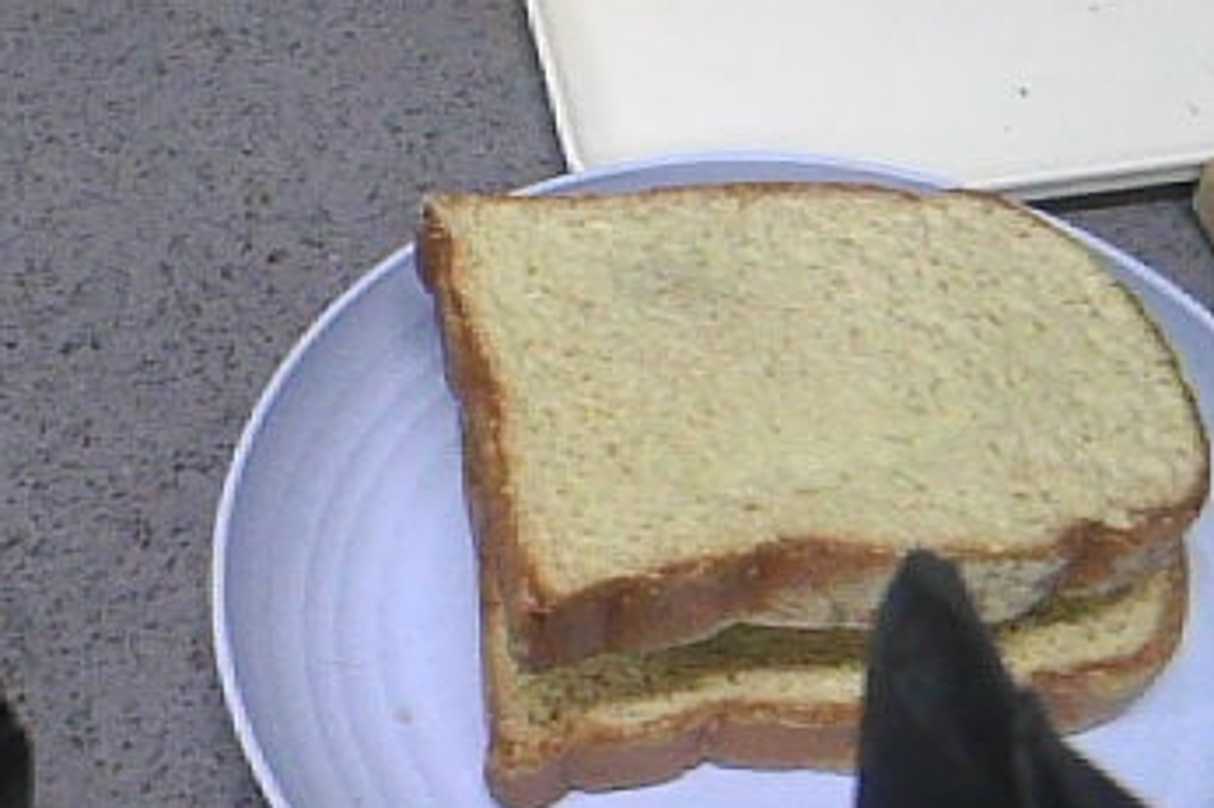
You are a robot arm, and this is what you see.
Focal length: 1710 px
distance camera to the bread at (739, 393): 320 millimetres
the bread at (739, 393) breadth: 141 millimetres
